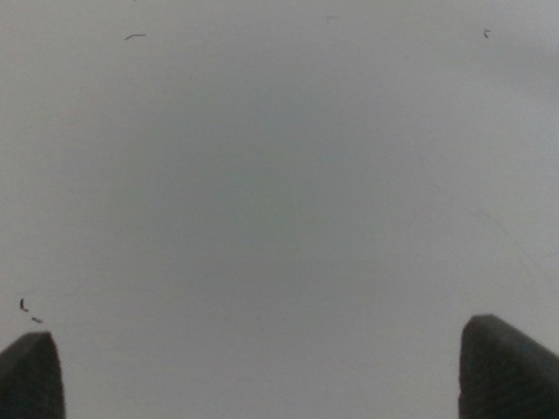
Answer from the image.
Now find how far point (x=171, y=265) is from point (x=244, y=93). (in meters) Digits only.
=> 0.153
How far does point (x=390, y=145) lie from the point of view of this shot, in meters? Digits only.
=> 0.371
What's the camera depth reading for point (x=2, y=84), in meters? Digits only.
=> 0.408
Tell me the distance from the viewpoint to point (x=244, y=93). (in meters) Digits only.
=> 0.409
